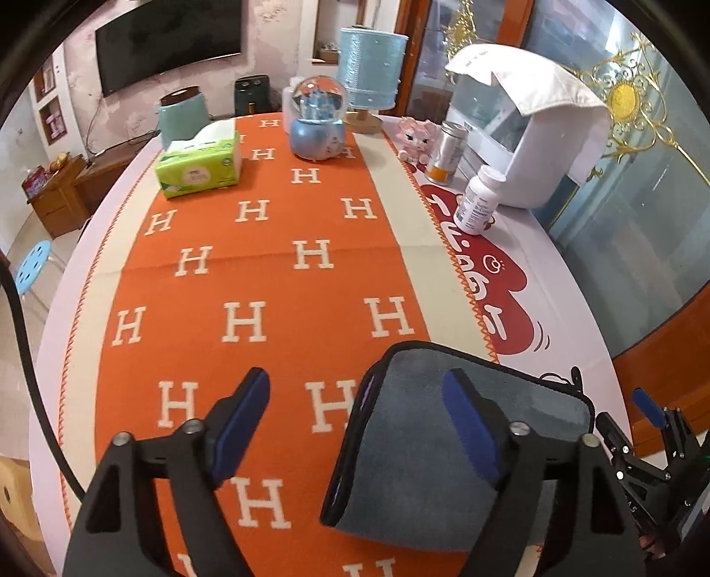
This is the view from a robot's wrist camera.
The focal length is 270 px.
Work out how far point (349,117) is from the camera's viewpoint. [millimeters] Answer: 537
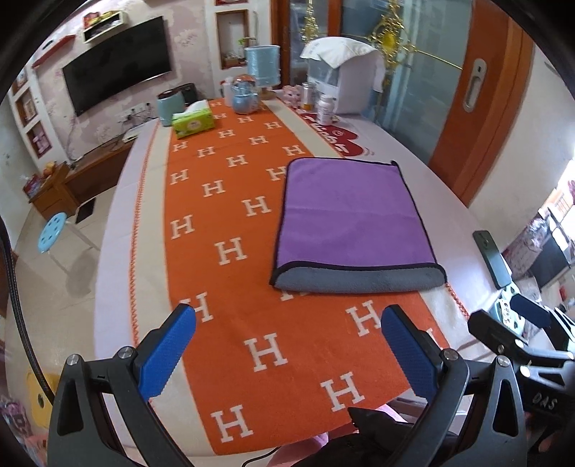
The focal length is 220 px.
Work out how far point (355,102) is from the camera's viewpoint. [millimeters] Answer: 662
